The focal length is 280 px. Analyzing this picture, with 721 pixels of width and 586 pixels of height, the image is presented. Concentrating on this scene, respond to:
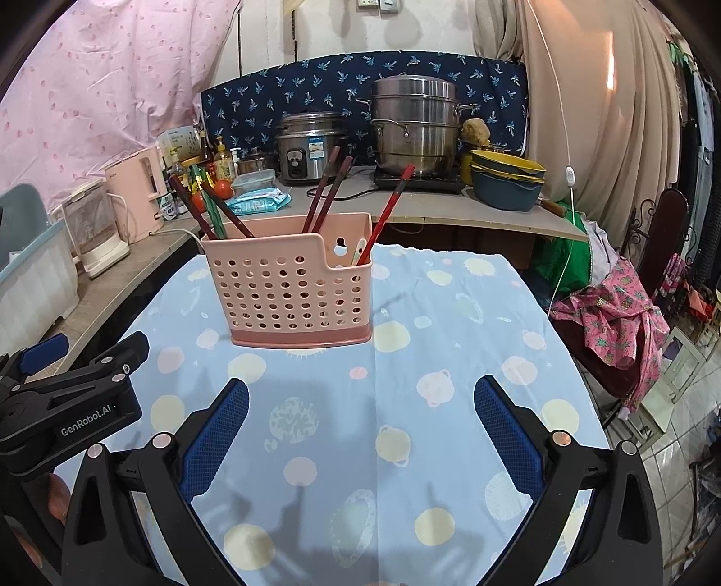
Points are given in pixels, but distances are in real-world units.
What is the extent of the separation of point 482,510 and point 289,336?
28.0 cm

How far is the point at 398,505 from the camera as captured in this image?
186 mm

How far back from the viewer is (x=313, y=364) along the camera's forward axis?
0.314 meters

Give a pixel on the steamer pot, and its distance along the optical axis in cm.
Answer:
[417, 126], 66.5 cm

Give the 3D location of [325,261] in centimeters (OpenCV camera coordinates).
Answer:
(-3.7, -4.1, 27.5)

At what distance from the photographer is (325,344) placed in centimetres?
33.6

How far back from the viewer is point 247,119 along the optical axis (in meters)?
0.981

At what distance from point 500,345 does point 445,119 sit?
0.680m

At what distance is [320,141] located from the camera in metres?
0.796

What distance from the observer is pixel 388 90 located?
633mm

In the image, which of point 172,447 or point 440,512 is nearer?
point 172,447

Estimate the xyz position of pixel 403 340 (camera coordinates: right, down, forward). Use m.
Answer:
(0.052, 0.047, 0.344)

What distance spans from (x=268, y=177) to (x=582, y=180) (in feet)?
4.170

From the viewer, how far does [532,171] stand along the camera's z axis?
0.585 meters

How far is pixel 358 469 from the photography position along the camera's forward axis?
216 millimetres

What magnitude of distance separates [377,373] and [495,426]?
22.1cm

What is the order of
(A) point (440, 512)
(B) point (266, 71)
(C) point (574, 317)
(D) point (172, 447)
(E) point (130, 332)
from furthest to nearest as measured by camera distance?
(B) point (266, 71)
(C) point (574, 317)
(E) point (130, 332)
(A) point (440, 512)
(D) point (172, 447)
